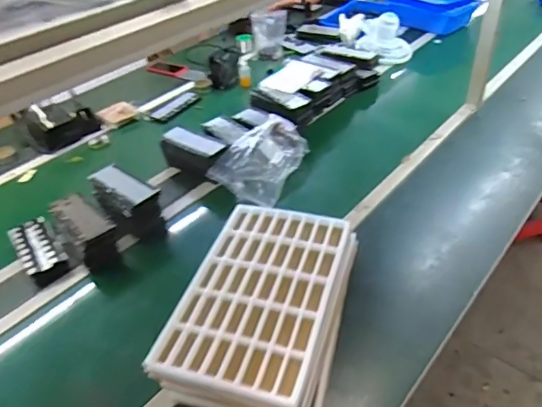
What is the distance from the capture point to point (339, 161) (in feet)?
4.542

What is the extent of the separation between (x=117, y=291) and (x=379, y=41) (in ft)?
4.194

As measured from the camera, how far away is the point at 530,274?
1.809 meters

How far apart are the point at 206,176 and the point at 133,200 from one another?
218 mm

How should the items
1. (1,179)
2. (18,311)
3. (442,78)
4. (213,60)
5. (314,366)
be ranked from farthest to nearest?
(442,78) > (213,60) > (1,179) > (18,311) > (314,366)

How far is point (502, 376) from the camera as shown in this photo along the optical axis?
58.22 inches

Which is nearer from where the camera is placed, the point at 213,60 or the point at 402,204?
the point at 402,204

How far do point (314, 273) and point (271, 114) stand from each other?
60.9 centimetres

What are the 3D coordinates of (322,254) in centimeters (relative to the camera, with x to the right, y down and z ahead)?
(10.0, 9.8, 89.9)

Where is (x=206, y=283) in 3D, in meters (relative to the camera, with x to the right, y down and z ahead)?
(-0.119, 0.148, 0.858)

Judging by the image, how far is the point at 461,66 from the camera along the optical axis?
2.191 meters

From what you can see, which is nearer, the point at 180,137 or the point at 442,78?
the point at 180,137

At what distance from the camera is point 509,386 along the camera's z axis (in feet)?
4.778

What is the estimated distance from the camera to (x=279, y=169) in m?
1.265

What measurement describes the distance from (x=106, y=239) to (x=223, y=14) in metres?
0.641

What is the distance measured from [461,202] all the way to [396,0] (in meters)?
1.286

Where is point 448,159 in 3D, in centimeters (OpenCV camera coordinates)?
(49.8, -12.4, 130.4)

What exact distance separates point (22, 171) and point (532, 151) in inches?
57.46

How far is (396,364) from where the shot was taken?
81.4cm

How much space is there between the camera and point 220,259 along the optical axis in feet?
2.959

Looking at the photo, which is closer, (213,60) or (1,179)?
(1,179)

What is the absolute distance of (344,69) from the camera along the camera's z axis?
1.538 m

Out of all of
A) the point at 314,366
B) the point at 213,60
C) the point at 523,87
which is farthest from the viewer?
the point at 213,60
